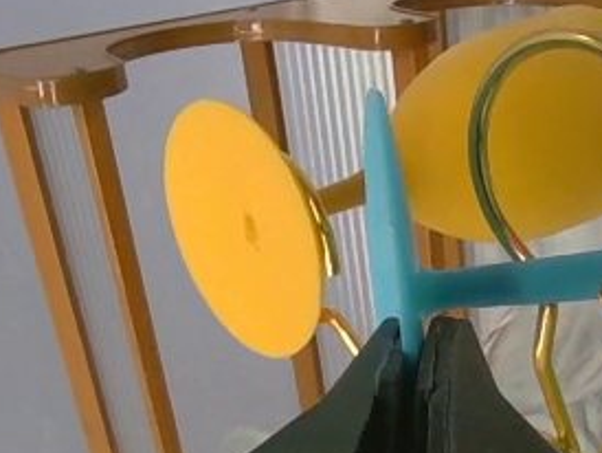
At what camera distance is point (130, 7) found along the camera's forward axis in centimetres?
66.0

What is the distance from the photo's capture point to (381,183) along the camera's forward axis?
0.157m

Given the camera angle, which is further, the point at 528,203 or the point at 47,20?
the point at 47,20

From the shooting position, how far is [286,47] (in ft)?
1.583

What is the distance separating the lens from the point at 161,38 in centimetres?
43.4

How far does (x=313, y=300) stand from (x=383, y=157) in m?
0.077

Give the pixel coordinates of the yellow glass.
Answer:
(559, 144)

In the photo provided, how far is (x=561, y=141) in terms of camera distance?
0.264 m

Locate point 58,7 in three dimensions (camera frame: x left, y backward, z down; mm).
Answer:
(163, -632, -150)

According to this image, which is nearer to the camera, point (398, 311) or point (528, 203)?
point (398, 311)

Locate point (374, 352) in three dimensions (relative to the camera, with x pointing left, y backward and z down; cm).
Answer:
(-1.1, -12.3, 1.8)

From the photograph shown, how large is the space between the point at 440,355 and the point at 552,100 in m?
0.160

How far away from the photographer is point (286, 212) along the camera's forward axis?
0.229 metres

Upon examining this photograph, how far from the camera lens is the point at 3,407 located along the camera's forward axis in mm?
631

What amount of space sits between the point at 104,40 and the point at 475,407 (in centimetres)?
35.6

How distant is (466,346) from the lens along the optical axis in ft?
0.407

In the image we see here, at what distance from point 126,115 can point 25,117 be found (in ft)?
0.806
